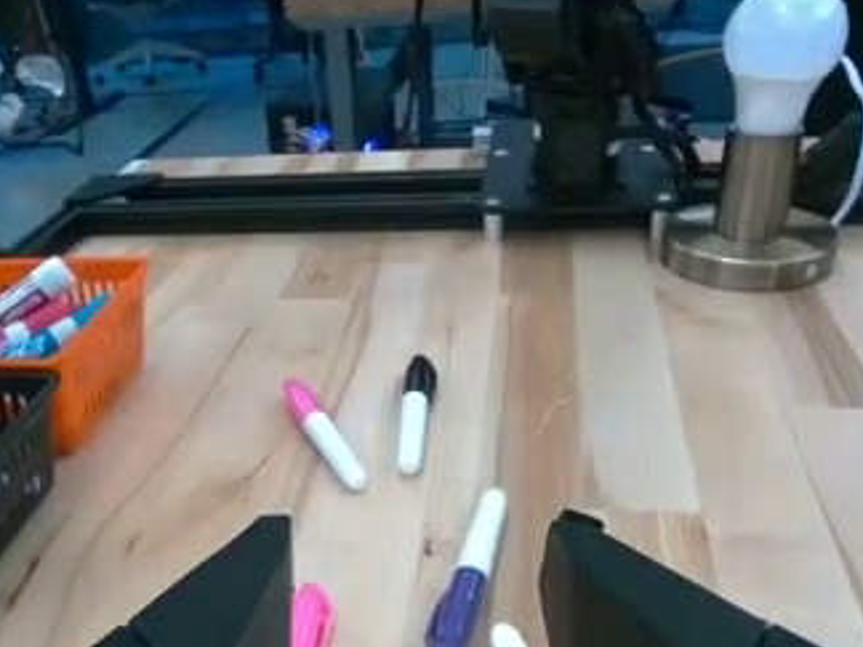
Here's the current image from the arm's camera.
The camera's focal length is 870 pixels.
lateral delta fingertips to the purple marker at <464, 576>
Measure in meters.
right: 0.031
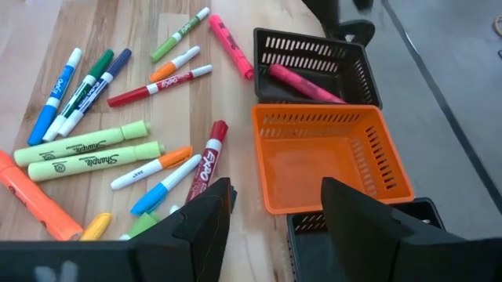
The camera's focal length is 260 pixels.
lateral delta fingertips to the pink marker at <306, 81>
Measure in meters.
right: 0.063
